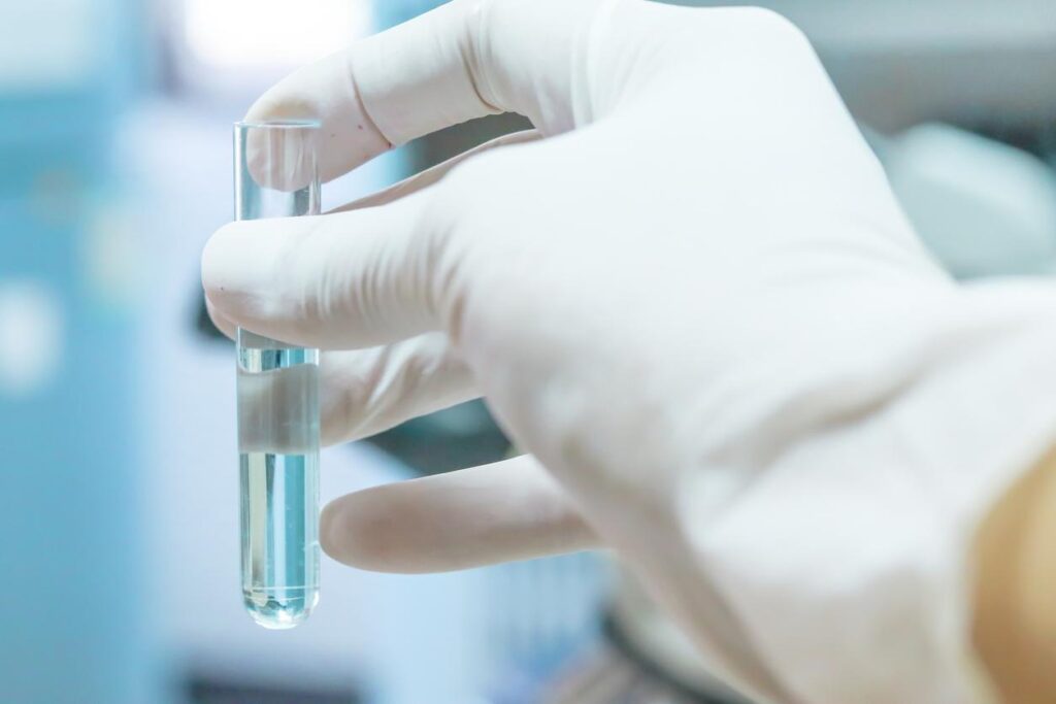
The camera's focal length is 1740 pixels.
The length of the test tube near (276,395) is what?
A: 0.075 meters
B: 0.048 meters
Answer: A
Let's figure out how wide the test tube near (276,395) is. Measure in metres.
Answer: 0.011 meters
